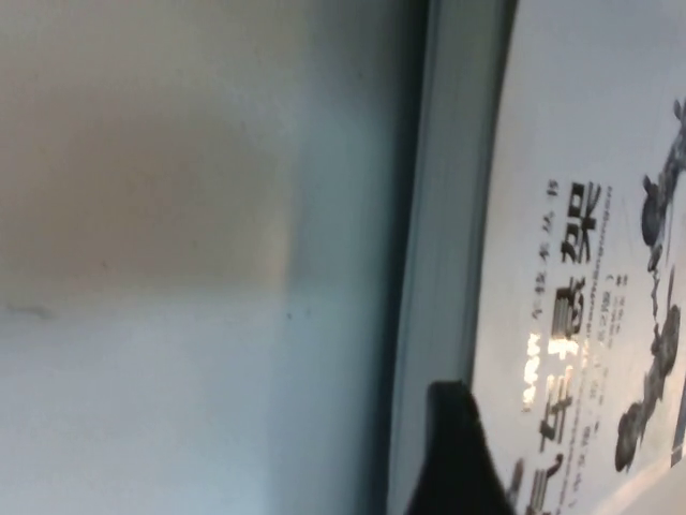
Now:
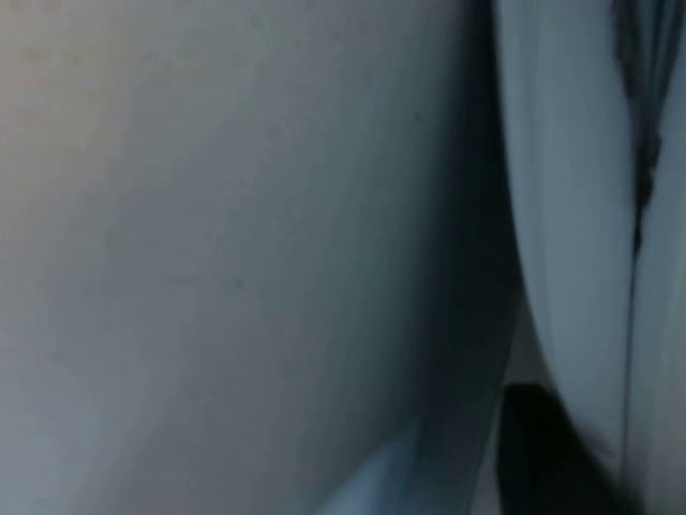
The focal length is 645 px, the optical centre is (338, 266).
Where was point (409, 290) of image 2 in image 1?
[376, 202]
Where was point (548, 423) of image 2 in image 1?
on the gripper
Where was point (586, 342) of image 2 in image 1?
[464, 206]
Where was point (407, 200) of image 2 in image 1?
[368, 139]
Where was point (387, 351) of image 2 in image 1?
[361, 242]
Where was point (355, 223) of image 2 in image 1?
[330, 148]
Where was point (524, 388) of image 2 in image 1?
on the gripper
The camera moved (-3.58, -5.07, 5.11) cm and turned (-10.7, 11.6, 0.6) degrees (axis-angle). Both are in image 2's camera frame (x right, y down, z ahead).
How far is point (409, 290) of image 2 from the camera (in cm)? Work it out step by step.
In image 1: (376, 202)
Lens distortion: small
With the camera's turn undone = (376, 202) rotated by (10.7, -11.6, -0.6) degrees = (242, 75)
Parallax in y = 75 - 290 = -215 px
Pixels from centre = 75 - 266 = -191 px
Depth = (focal length * move down - pixels from centre * move ahead) / parallax = (645 * (-5.07) - (-191) * 5.11) / (-215) = (-3270.15 - (-976.01)) / (-215) = -2294.14 / (-215) = 10.7 cm
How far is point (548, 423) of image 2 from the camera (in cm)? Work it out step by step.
In image 1: it moves with the camera, so can't triangulate
Depth: about 9.3 cm
